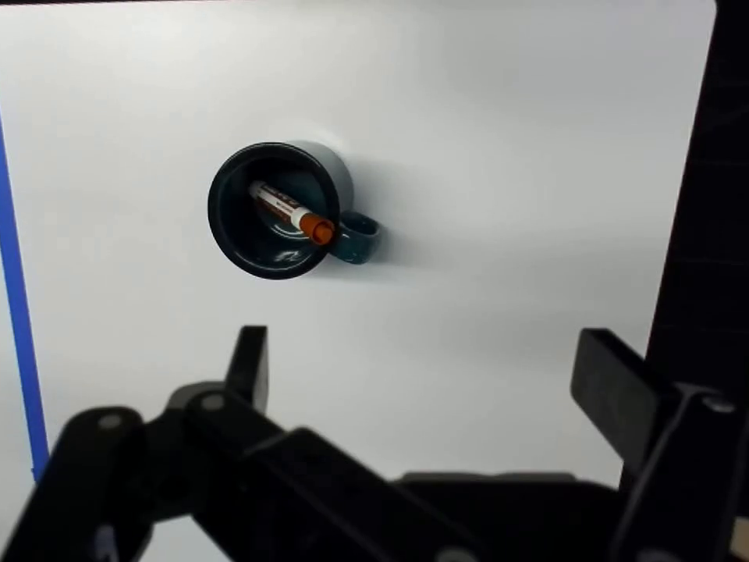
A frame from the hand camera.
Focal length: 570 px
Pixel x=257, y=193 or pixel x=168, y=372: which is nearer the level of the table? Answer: pixel x=168, y=372
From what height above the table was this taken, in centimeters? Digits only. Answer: 49.3
